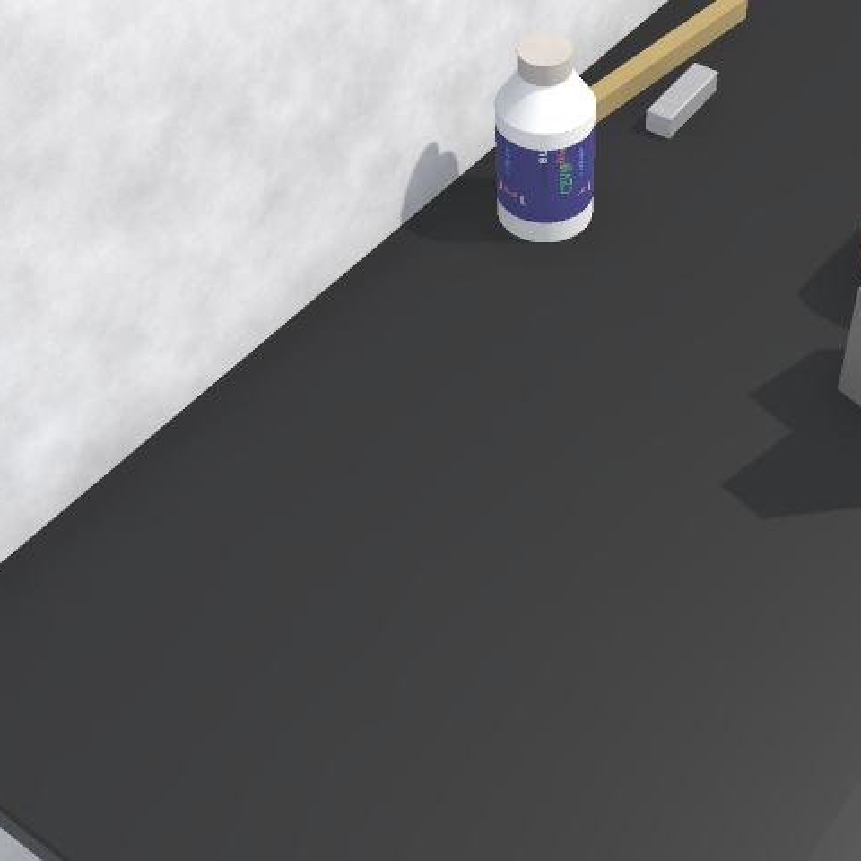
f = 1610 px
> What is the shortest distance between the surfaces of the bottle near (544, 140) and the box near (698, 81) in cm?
7.0
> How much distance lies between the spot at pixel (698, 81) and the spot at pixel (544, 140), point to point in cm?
17.3
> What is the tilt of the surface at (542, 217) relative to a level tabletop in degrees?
89
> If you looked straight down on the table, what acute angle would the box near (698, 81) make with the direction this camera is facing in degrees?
40
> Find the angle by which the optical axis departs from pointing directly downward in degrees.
41
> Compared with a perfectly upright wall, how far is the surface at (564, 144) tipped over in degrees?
0
